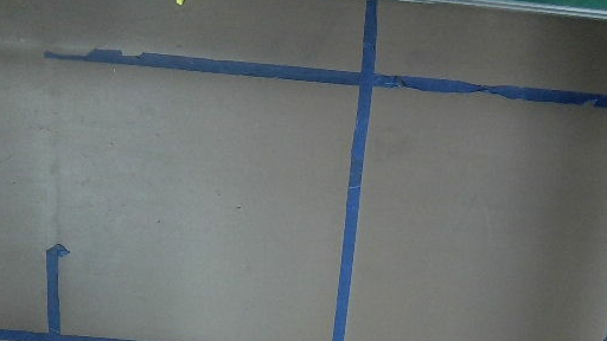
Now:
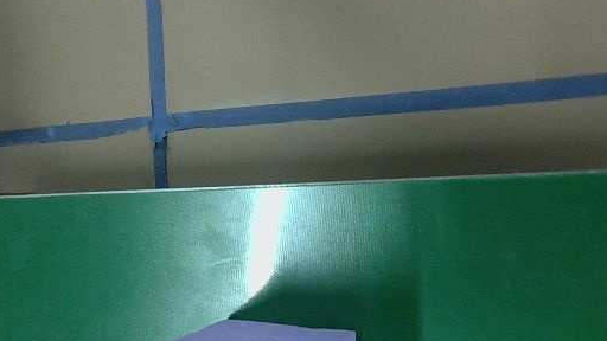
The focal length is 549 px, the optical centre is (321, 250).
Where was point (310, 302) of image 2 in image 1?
out of view
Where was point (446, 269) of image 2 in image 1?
out of view
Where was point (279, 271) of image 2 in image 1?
out of view
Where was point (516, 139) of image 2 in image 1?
out of view
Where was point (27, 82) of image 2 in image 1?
out of view
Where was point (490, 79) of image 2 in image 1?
out of view
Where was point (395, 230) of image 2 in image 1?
out of view
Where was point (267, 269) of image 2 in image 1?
out of view
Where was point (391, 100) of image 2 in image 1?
out of view
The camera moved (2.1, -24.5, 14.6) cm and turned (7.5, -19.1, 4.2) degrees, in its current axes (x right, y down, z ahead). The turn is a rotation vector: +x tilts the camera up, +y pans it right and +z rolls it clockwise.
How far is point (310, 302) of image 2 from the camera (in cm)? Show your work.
Match in image 1: out of view, so can't triangulate
Depth by eye ≈ 22.4 cm
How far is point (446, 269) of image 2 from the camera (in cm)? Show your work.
Match in image 1: out of view, so can't triangulate
Depth by eye ≈ 20.6 cm
